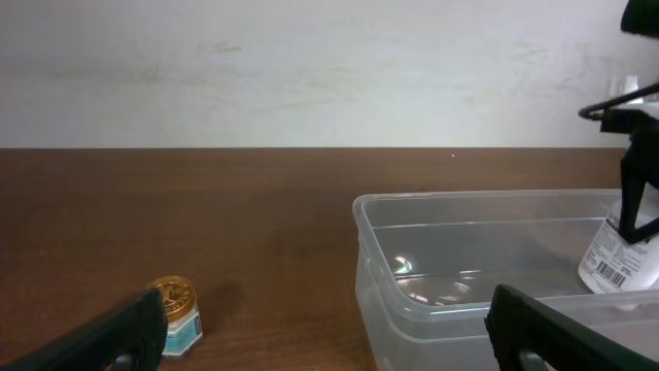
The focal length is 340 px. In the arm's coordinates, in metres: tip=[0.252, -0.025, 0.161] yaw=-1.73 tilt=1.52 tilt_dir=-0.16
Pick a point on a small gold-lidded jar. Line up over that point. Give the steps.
Small gold-lidded jar: pixel (175, 288)
Going straight down, the gripper lands: below the picture
Offset right in the picture ≈ -0.106 m
Offset up in the picture ≈ 0.114 m
Picture right, in the arm's axes = (cos(yaw), sin(yaw)) = (cos(-1.73), sin(-1.73)) = (-0.159, -0.987)
Picture up, in the arm's axes = (-sin(yaw), cos(yaw)) = (0.987, -0.159)
Move = offset right * picture right + offset up * picture up = -0.106 * (-0.159, -0.987) + 0.114 * (0.987, -0.159) = (0.129, 0.086) m
Goal = tip + move = (0.252, -0.025) + (0.129, 0.086) = (0.381, 0.061) m
Distance to move = sqrt(0.129^2 + 0.086^2) = 0.155 m
Lined up before moving (within 0.02 m)? 0.155 >= 0.02, so no
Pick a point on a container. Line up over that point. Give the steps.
Container: pixel (451, 243)
Going straight down, the gripper lands: below the picture
Offset right in the picture ≈ 0.131 m
Offset up in the picture ≈ 0.196 m
Picture right, in the arm's axes = (cos(yaw), sin(yaw)) = (cos(-1.73), sin(-1.73)) = (-0.159, -0.987)
Picture up, in the arm's axes = (-sin(yaw), cos(yaw)) = (0.987, -0.159)
Move = offset right * picture right + offset up * picture up = 0.131 * (-0.159, -0.987) + 0.196 * (0.987, -0.159) = (0.173, -0.160) m
Goal = tip + move = (0.252, -0.025) + (0.173, -0.160) = (0.425, -0.185) m
Distance to move = sqrt(0.173^2 + (-0.160)^2) = 0.236 m
Lined up before moving (within 0.02 m)? 0.236 >= 0.02, so no
